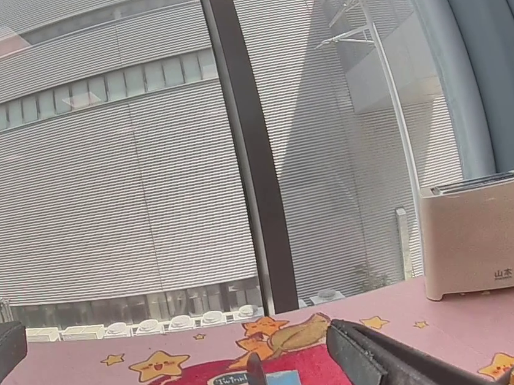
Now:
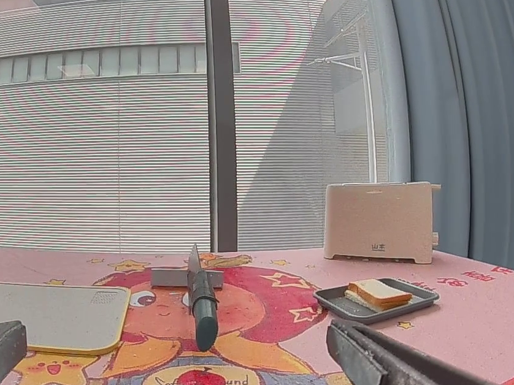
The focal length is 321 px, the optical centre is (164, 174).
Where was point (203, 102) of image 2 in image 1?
[221, 105]
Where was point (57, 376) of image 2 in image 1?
out of view
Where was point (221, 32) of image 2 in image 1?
[227, 20]
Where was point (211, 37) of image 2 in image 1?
[217, 33]
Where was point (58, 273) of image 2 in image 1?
out of view
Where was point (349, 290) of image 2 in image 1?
out of view
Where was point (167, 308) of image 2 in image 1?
out of view
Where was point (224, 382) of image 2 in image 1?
out of view
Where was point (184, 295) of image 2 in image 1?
out of view
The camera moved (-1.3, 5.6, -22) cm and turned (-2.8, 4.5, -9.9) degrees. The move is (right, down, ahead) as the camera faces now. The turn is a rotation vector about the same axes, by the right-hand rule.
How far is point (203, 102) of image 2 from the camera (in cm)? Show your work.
In image 1: (221, 105)
Lens distortion: small
Without the rotation = (221, 105) rotated by (2.8, -4.5, 9.9) degrees = (208, 98)
Disparity in x = 208 - 203 = 5 px, too small to triangulate
Depth ≈ 113.7 cm
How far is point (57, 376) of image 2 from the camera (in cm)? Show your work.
In image 1: out of view, so can't triangulate
Depth ≈ 24.8 cm
